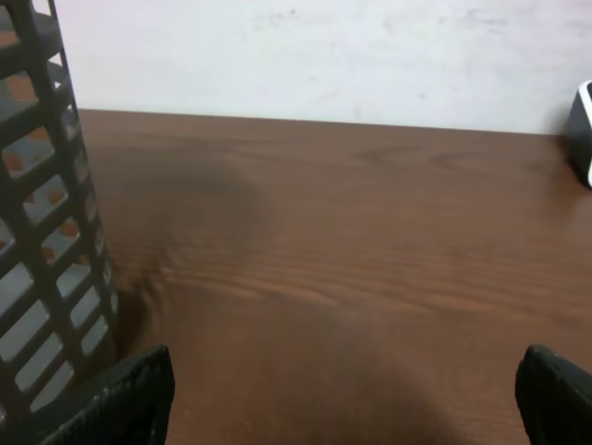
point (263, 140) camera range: 0.57 meters.
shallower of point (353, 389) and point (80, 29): Point (353, 389).
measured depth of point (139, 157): 0.55 meters.
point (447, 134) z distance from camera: 0.56 meters.
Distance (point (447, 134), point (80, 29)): 0.53 meters.
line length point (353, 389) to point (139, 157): 0.40 meters.
